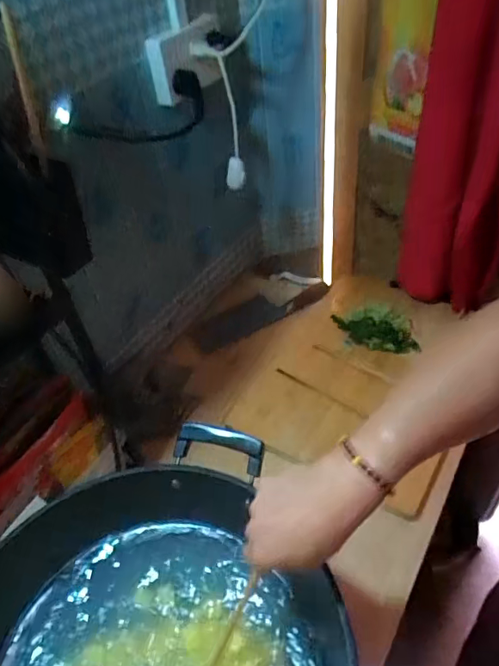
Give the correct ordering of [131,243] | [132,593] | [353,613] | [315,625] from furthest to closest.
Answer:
[131,243], [353,613], [132,593], [315,625]

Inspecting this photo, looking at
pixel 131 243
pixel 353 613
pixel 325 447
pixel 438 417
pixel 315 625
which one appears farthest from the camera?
pixel 131 243

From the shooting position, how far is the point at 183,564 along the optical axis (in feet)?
1.800

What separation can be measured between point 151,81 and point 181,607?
770 mm

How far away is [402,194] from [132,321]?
0.669 metres

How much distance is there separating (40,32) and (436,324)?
2.533 feet

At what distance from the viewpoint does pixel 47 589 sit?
539 mm

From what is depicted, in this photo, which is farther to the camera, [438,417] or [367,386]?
[367,386]

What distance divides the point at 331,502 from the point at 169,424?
0.475 metres

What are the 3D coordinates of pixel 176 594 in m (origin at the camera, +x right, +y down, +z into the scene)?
(-0.079, 0.282, 0.529)

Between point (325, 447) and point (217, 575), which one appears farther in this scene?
point (325, 447)

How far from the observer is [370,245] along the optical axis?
114.4 centimetres

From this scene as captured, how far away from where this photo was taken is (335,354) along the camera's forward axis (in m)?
0.911

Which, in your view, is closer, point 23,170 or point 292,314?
point 23,170

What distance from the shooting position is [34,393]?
0.625 meters

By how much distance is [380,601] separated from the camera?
0.621m

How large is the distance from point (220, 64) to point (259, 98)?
0.942 feet

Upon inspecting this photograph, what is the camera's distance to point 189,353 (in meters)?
0.936

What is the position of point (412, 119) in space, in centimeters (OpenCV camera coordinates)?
(31.1, -40.7, 93.2)

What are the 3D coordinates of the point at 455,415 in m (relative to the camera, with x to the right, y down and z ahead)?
(0.157, 0.063, 0.374)

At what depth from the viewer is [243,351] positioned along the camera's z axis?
3.119 ft

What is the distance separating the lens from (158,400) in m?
0.809

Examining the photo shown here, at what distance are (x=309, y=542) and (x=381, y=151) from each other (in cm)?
83.4
